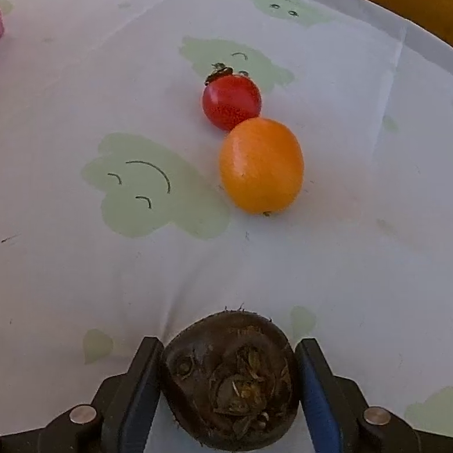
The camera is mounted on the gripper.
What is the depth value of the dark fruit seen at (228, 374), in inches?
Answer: ~3.8 in.
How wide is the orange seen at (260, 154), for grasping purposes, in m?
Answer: ~0.032 m.
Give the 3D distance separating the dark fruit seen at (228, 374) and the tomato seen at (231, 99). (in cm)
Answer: ~11.6 cm.
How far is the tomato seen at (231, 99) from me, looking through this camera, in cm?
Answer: ~14.9 cm.
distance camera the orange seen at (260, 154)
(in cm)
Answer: ~12.9 cm.
